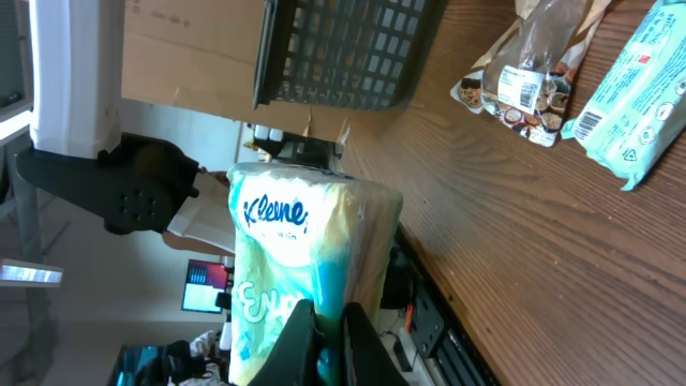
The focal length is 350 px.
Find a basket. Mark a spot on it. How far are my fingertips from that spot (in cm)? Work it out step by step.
Where the fingertips would meet: pixel (339, 318), depth ≈ 9.5 cm
Basket: pixel (344, 47), depth ≈ 55.3 cm
Ahead = object depth − fingertip depth = 55.3 − 9.5 = 45.8 cm
Right of the fingertips ≈ 0.8 cm
Down from the fingertips ≈ -26.3 cm
Straight-line distance = √(ahead² + right² + down²) = √(45.8² + 0.8² + (-26.3)²) = 52.8 cm
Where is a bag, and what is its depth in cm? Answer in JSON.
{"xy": [315, 216], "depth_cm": 8.9}
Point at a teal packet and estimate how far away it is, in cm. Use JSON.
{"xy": [629, 122], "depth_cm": 25.6}
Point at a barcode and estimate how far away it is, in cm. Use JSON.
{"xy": [590, 119], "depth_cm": 28.5}
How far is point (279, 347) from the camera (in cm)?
6.7
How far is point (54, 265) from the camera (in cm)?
437.1
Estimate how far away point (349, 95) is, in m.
0.606
